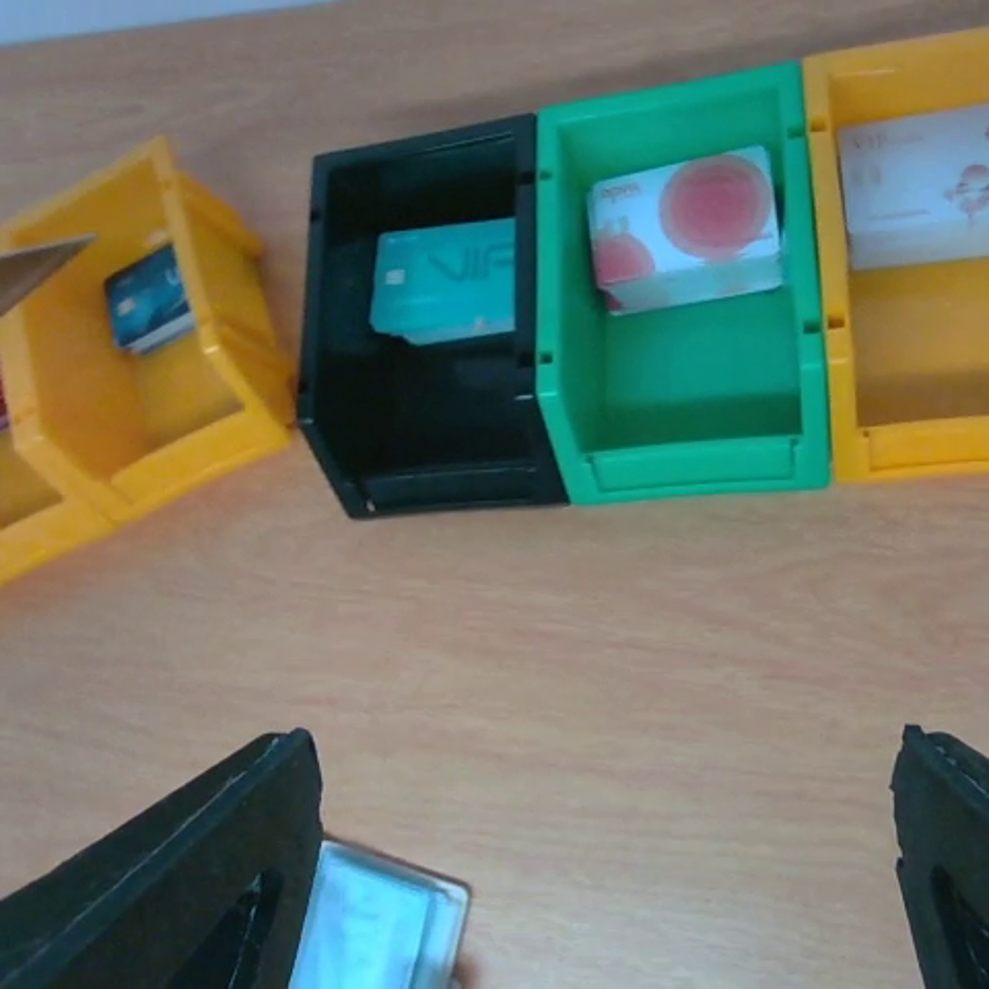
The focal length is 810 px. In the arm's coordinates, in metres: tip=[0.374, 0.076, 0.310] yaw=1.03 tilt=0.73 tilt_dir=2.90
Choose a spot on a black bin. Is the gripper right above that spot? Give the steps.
Black bin: pixel (433, 427)
Going straight down, the gripper lands at: (770, 709)
Gap right in the image ≈ -0.176 m
Gap up in the image ≈ 0.147 m
Image right, in the arm's axes = (cos(yaw), sin(yaw)) = (cos(1.03), sin(1.03)) = (0.515, 0.857)
Image up, in the arm's axes = (-sin(yaw), cos(yaw)) = (-0.857, 0.515)
Move = gap right × image right + gap up × image up = -0.176 × (0.515, 0.857) + 0.147 × (-0.857, 0.515) = (-0.217, -0.075) m
New position = tip + move = (0.374, 0.076) + (-0.217, -0.075) = (0.157, 0.001) m
Distance to move = √((-0.217)² + (-0.075)²) = 0.230 m
Lined up (within 0.02 m)? 0.230 ≥ 0.02, so no
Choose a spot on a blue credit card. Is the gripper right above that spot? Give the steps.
Blue credit card: pixel (444, 287)
Going straight down, the gripper lands at: (770, 709)
Gap right in the image ≈ -0.157 m
Gap up in the image ≈ 0.213 m
Image right, in the arm's axes = (cos(yaw), sin(yaw)) = (cos(1.03), sin(1.03)) = (0.515, 0.857)
Image up, in the arm's axes = (-sin(yaw), cos(yaw)) = (-0.857, 0.515)
Move = gap right × image right + gap up × image up = -0.157 × (0.515, 0.857) + 0.213 × (-0.857, 0.515) = (-0.263, -0.025) m
New position = tip + move = (0.374, 0.076) + (-0.263, -0.025) = (0.111, 0.051) m
Distance to move = √((-0.263)² + (-0.025)²) = 0.264 m
Lined up (within 0.02 m)? 0.264 ≥ 0.02, so no
